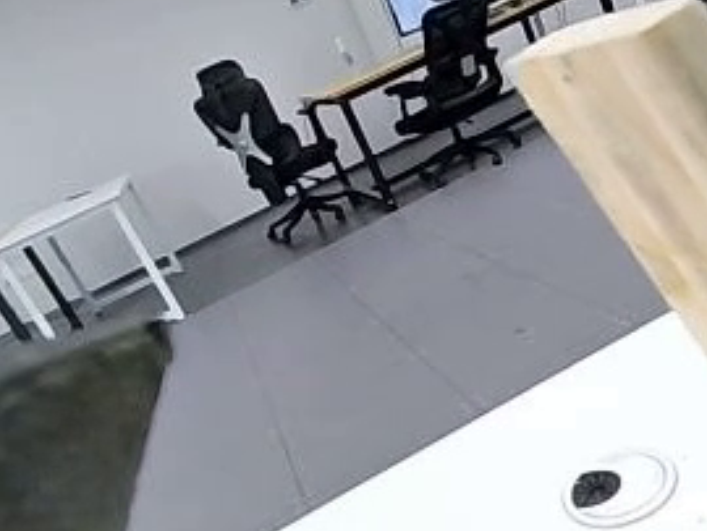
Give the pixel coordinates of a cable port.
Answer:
[608, 485]

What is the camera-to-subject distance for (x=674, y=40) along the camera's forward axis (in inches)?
5.52

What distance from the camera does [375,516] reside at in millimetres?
464

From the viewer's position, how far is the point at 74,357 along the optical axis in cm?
7.9

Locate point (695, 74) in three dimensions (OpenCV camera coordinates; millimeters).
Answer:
(62, -34, 142)

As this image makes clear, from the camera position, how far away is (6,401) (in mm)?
68

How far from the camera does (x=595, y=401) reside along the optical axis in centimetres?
47.2

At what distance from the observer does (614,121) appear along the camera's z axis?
6.14 inches

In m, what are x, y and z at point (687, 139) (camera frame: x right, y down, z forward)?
(0.062, -0.023, 0.146)

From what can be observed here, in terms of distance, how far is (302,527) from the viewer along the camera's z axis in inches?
18.95

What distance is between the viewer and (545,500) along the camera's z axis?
16.32 inches
